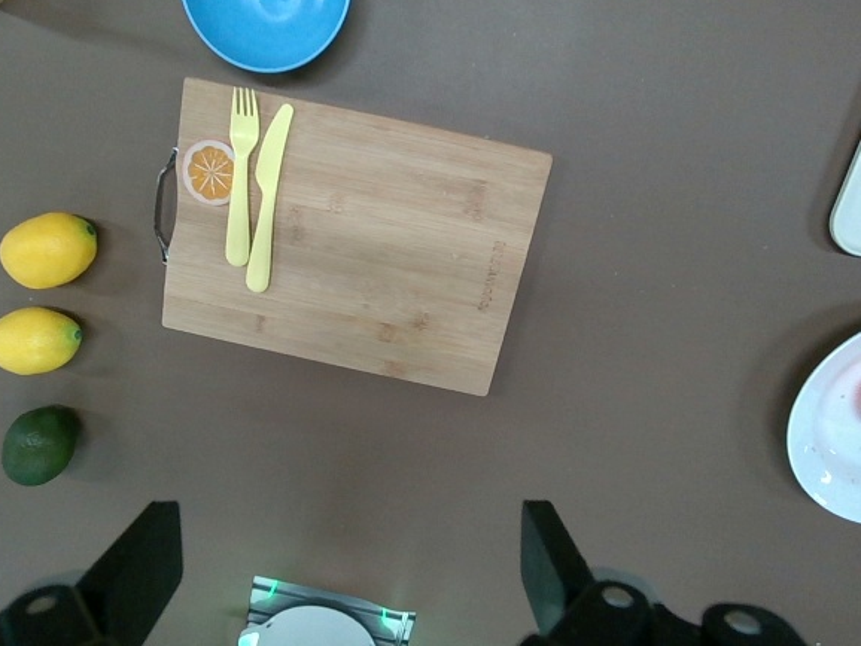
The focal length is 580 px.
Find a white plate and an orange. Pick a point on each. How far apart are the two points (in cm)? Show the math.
White plate: pixel (825, 414), depth ≈ 55.6 cm
Orange: pixel (207, 162), depth ≈ 51.8 cm
Offset across the image ≈ 63.3 cm
Depth offset = 55.6 − 51.8 = 3.8 cm
Distance = √(offset across the image² + depth offset²) = √(63.3² + 3.8²) = 63.4 cm
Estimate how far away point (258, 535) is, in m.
0.645
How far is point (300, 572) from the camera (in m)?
0.656
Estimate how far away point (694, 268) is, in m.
0.530
